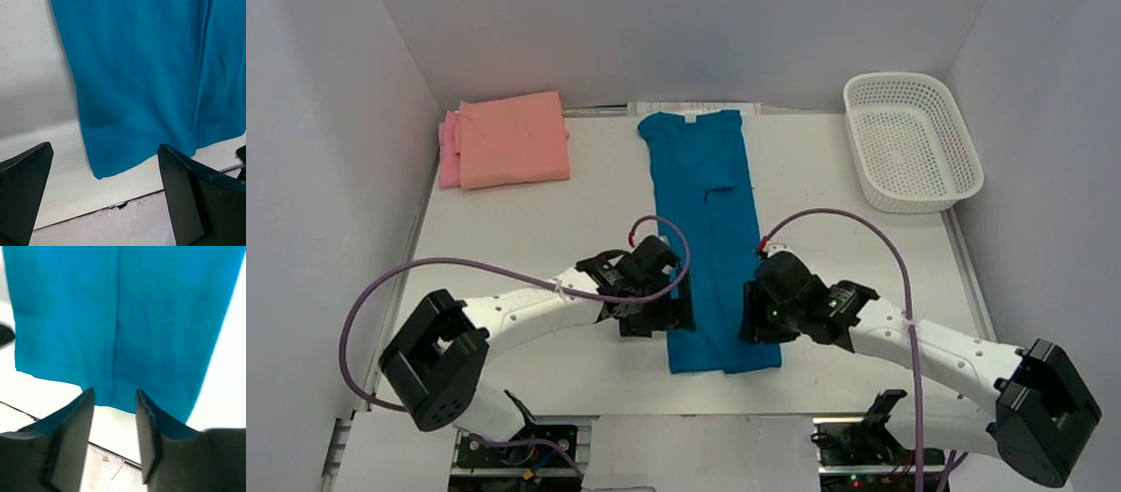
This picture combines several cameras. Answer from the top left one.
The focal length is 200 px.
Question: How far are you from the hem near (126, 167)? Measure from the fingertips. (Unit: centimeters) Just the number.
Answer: 8.0

